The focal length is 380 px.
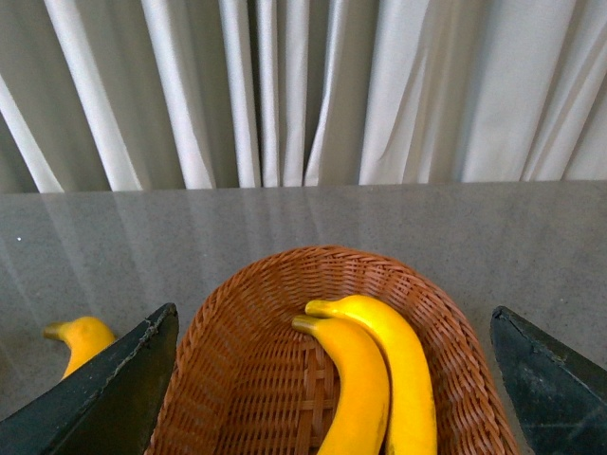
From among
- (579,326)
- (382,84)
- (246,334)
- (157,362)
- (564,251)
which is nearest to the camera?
(157,362)

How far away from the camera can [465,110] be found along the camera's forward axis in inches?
24.37

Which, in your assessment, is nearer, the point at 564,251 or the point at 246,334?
the point at 246,334

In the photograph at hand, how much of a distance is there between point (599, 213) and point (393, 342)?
0.482 meters

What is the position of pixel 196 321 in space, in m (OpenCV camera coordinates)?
(-0.093, 0.078, 0.329)

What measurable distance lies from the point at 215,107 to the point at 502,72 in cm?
45.1

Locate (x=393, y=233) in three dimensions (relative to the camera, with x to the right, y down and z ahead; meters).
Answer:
(0.130, 0.002, 0.549)

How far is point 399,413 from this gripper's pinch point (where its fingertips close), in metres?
0.205

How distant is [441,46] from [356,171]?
0.238 metres

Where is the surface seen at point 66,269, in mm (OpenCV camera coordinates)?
(-314, 50, 498)

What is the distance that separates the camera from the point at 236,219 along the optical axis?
594 millimetres

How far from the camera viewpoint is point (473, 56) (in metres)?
0.570

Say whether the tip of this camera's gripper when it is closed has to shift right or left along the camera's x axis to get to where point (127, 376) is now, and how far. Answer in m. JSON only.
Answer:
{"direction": "left", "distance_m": 0.043}

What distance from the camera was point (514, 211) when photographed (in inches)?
23.30

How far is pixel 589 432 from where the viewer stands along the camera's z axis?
70 mm

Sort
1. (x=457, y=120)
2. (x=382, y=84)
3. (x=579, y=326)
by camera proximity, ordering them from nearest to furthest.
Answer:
(x=579, y=326) → (x=382, y=84) → (x=457, y=120)

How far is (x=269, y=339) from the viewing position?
0.373 metres

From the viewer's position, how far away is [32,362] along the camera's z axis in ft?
1.226

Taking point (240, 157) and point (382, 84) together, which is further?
point (240, 157)

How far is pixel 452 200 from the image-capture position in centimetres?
62.6

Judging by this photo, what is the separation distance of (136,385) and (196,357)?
249 millimetres

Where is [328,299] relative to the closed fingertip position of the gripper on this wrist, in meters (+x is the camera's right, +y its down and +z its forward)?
(0.019, 0.050, 0.309)

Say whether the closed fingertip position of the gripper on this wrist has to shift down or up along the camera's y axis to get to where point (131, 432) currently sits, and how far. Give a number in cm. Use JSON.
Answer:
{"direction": "down", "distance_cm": 1.9}

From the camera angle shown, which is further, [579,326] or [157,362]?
[579,326]

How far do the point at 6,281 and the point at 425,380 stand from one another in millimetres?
515

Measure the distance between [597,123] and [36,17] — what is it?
35.16 inches

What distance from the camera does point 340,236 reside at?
1.791ft
